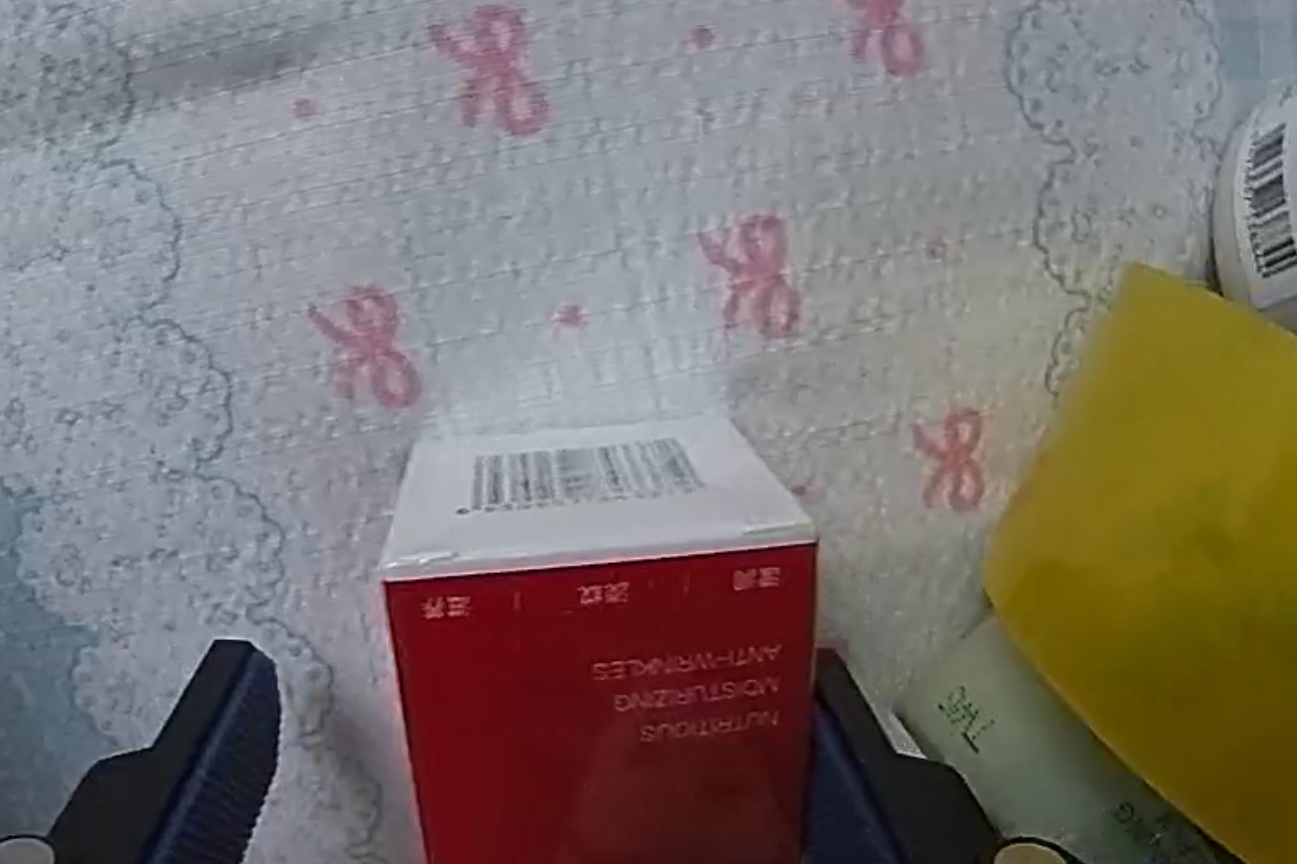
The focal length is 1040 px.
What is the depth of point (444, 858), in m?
0.095
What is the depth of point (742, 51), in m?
0.117
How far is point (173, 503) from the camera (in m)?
0.128
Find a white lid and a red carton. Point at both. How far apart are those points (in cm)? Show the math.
White lid: pixel (661, 488), depth ≈ 10.2 cm
Red carton: pixel (596, 600), depth ≈ 8.9 cm
Gap across the image ≈ 1.1 cm
Depth gap = 10.2 − 8.9 = 1.3 cm
Straight-line distance = √(gap across the image² + depth gap²) = √(1.1² + 1.3²) = 1.7 cm
